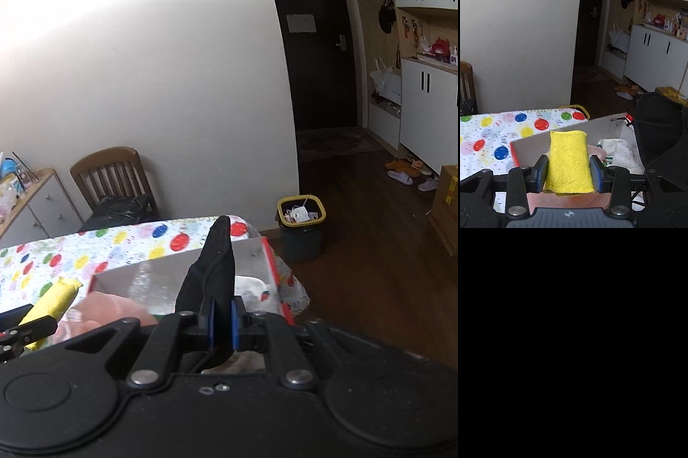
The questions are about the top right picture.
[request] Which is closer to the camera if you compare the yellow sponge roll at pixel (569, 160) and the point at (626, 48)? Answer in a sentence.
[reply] From the camera's viewpoint, the closer of the yellow sponge roll at pixel (569, 160) and the point at (626, 48) is the yellow sponge roll at pixel (569, 160).
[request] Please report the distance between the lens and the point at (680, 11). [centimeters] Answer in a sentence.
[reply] The point at (680, 11) appears at a camera distance of 165.9 cm.
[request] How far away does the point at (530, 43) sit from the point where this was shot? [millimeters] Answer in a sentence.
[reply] Measured from the camera, the point at (530, 43) is 1074 mm away.
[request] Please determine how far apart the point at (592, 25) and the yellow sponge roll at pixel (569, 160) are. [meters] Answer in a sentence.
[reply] Between the point at (592, 25) and the yellow sponge roll at pixel (569, 160), the distance is 2.986 m.
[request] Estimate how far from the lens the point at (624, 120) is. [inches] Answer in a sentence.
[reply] The point at (624, 120) lies at roughly 16.3 in from the camera.
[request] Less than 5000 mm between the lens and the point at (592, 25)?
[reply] Yes
